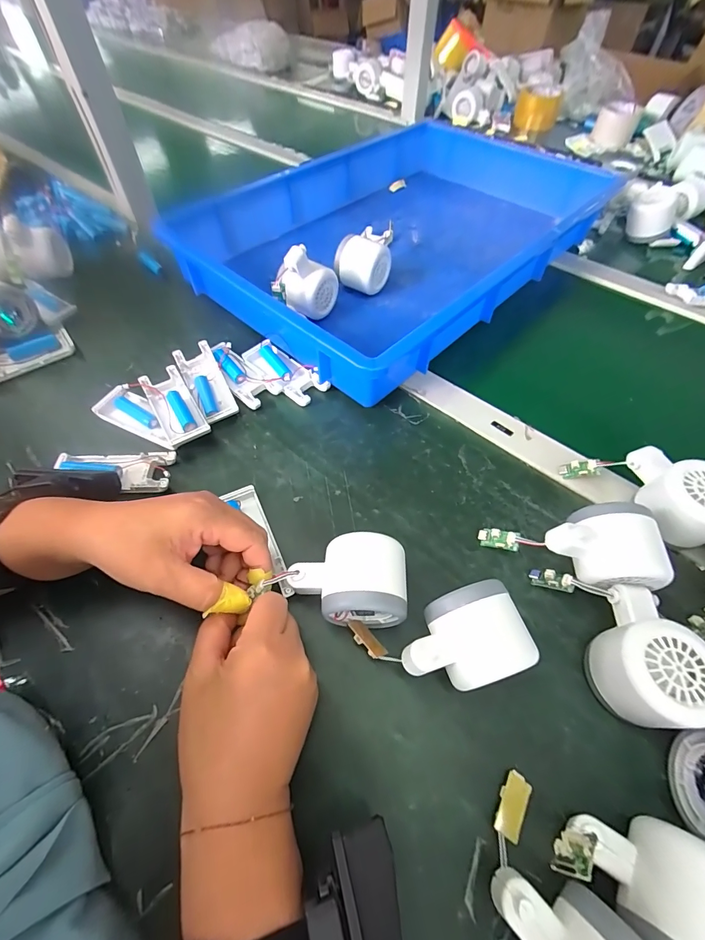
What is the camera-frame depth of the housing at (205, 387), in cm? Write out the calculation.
Opposite edges: (177, 350), (213, 423)
Actual size across the line of sight ≈ 8.7 cm
Apparent size = sqrt((213 - 177)^2 + (423 - 350)^2) = 81 px
Focal length ≈ 380 px
Depth = focal length * actual size / apparent size = 380 * 8.7 / 81 = 40.8 cm
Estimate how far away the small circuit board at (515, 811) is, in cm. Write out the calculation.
Opposite edges: (521, 774), (503, 838)
Actual size across the line of sight ≈ 4.0 cm
Apparent size = sqrt((521 - 503)^2 + (838 - 774)^2) = 66 px
Depth = focal length * actual size / apparent size = 380 * 4.0 / 66 = 23.0 cm
